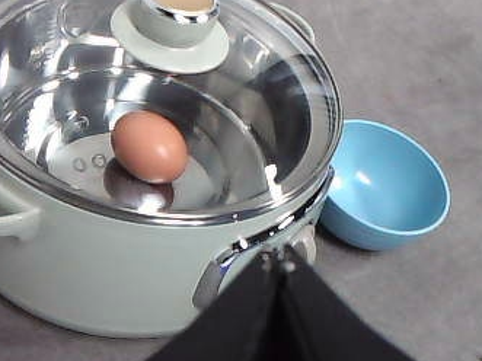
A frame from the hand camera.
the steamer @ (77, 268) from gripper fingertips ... 26 cm
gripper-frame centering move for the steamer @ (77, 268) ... 11 cm to the left / 12 cm down
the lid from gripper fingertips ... 35 cm
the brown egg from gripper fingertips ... 32 cm
